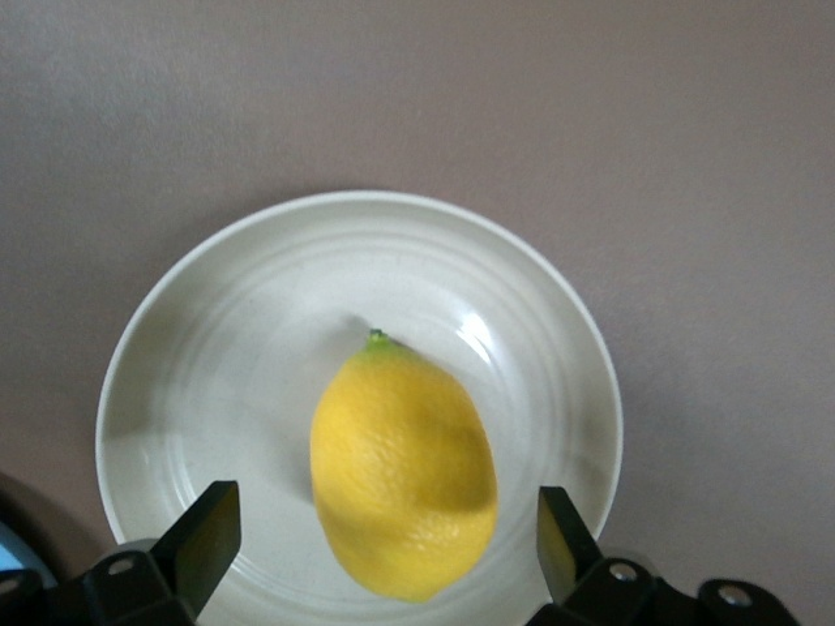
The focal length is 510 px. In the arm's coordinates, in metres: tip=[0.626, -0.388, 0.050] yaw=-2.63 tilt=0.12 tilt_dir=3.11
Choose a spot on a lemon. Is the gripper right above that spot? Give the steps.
Lemon: at (402, 476)
Going straight down, the gripper lands at: (389, 509)
Error right in the image ≈ 0.004 m
Error up in the image ≈ 0.016 m
Image right, in the arm's axes = (cos(yaw), sin(yaw)) = (cos(-2.63), sin(-2.63)) = (-0.872, -0.490)
Image up, in the arm's axes = (-sin(yaw), cos(yaw)) = (0.490, -0.872)
Move = error right · image right + error up · image up = 0.004 · (-0.872, -0.490) + 0.016 · (0.490, -0.872) = (0.004, -0.016) m
Goal = tip + move = (0.626, -0.388) + (0.004, -0.016) = (0.630, -0.404) m
Distance to move = √(0.004² + (-0.016)²) = 0.016 m
Lined up (within 0.02 m)? 0.016 < 0.02, so yes
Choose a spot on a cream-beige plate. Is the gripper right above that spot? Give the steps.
Cream-beige plate: at (235, 352)
Going straight down, the gripper lands at: (389, 509)
Error right in the image ≈ -0.056 m
Error up in the image ≈ 0.045 m
Image right, in the arm's axes = (cos(yaw), sin(yaw)) = (cos(-2.63), sin(-2.63)) = (-0.872, -0.490)
Image up, in the arm's axes = (-sin(yaw), cos(yaw)) = (0.490, -0.872)
Move = error right · image right + error up · image up = -0.056 · (-0.872, -0.490) + 0.045 · (0.490, -0.872) = (0.071, -0.012) m
Goal = tip + move = (0.626, -0.388) + (0.071, -0.012) = (0.697, -0.400) m
Distance to move = √(0.071² + (-0.012)²) = 0.072 m
Lined up (within 0.02 m)? 0.072 ≥ 0.02, so no
